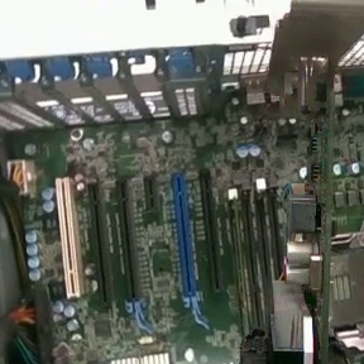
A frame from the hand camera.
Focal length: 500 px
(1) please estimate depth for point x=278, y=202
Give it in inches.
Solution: Roughly 14.8 in
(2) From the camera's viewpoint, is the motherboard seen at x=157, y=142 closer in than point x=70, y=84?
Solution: No
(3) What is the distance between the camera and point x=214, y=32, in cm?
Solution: Roughly 23.6 cm
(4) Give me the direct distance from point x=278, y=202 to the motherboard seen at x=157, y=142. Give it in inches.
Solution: Roughly 4.1 in
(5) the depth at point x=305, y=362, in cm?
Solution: Roughly 12.2 cm
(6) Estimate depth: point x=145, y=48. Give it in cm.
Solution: Roughly 23.8 cm
